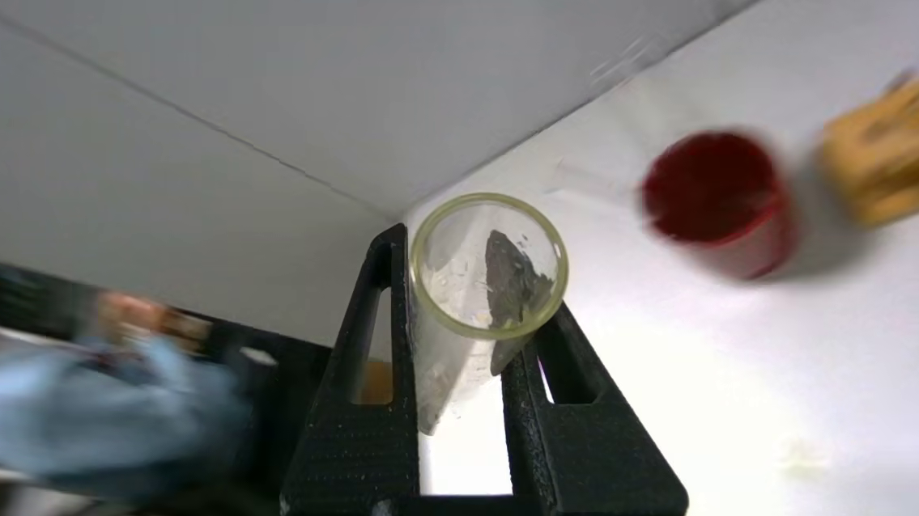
**The dark red cup @ (x=716, y=203) — how wide is it in reality? Roughly is fine. Say it as you would aloud.**
Four inches.

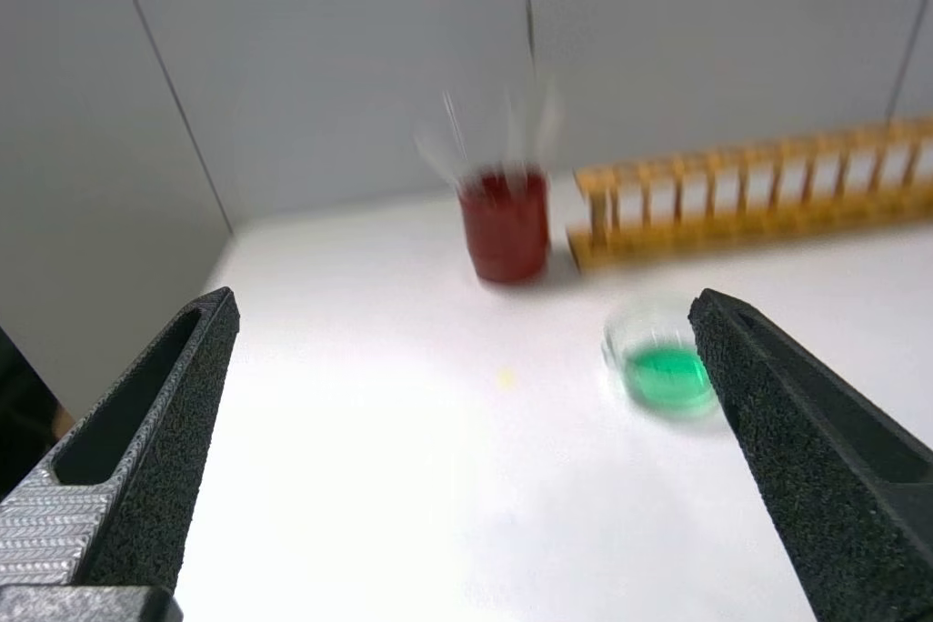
**The red cup @ (x=502, y=255) — how wide is it in reality? Roughly is fine. Say it as you would aloud.**
Three inches.

